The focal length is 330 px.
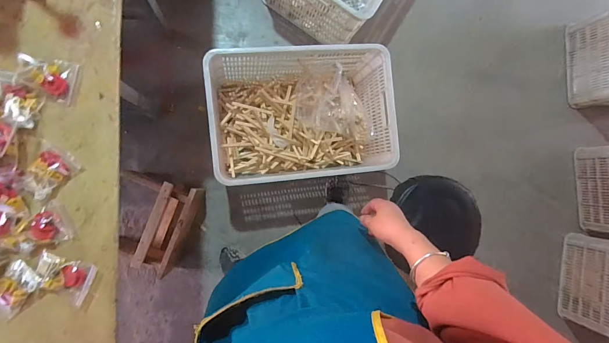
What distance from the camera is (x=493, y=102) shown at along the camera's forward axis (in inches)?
72.39

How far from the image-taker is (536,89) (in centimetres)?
174.5

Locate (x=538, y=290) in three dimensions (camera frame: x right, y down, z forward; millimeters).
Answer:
(1236, 631, 1744)

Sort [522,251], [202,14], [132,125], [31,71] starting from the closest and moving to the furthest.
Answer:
[31,71] < [132,125] < [202,14] < [522,251]

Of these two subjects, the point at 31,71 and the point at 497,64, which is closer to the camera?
the point at 31,71

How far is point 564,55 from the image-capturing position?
166.9cm

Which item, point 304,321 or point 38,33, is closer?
point 304,321

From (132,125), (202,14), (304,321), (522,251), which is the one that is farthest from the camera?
(522,251)

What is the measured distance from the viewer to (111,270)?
1.894ft

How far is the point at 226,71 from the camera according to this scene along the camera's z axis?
1.232 metres

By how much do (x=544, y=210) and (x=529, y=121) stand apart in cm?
48.5

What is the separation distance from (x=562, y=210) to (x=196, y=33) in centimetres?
210.6

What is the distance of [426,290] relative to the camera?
41.9cm

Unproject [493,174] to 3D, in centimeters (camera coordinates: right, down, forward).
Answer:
(105.9, 1.5, 185.3)

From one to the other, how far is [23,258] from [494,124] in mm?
2048

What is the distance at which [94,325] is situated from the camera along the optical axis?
1.870 feet

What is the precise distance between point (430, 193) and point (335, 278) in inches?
24.47

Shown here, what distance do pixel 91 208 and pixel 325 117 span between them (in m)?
0.882

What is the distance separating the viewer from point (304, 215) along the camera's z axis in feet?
4.690

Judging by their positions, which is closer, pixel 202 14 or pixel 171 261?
pixel 171 261

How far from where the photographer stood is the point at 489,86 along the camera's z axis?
1819 millimetres

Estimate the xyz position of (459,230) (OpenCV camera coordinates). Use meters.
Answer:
(0.469, 0.179, 0.999)

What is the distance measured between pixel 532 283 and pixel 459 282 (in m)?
1.786
